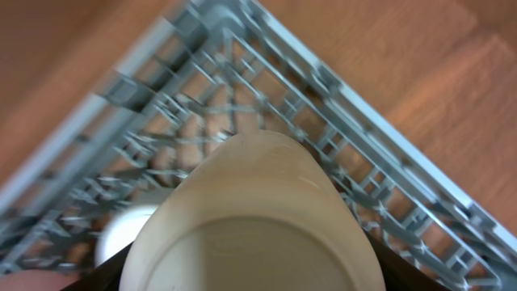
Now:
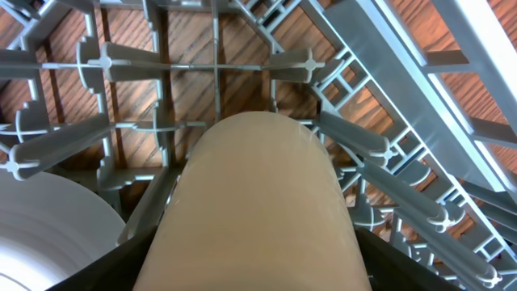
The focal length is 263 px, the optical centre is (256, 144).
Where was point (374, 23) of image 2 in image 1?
[338, 111]
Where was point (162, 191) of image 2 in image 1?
hidden
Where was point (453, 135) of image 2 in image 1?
[393, 168]
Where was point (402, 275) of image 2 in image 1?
on the gripper
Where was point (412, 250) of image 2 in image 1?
hidden
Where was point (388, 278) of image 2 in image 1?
on the gripper
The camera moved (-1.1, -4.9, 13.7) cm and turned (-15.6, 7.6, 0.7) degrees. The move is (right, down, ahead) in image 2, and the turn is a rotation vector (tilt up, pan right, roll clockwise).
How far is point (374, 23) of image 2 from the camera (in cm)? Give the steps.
Match in image 1: (338, 111)
Lens distortion: small
Corrected for the turn = (338, 111) rotated by (15.6, -7.6, -0.7) degrees = (305, 35)
Shift in x = 305 - 374 = -69 px
Pixels from centre = 305 - 256 = 49 px
Depth = (focal length · move right - pixels from centre · move ahead) / shift = (263 · (-1.1) - 49 · 13.7) / (-69) = (-289.3 - 671.3) / (-69) = -960.6 / (-69) = 13.9 cm
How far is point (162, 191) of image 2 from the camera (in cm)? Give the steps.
Match in image 1: hidden, so can't triangulate
Depth by eye ≈ 16.5 cm
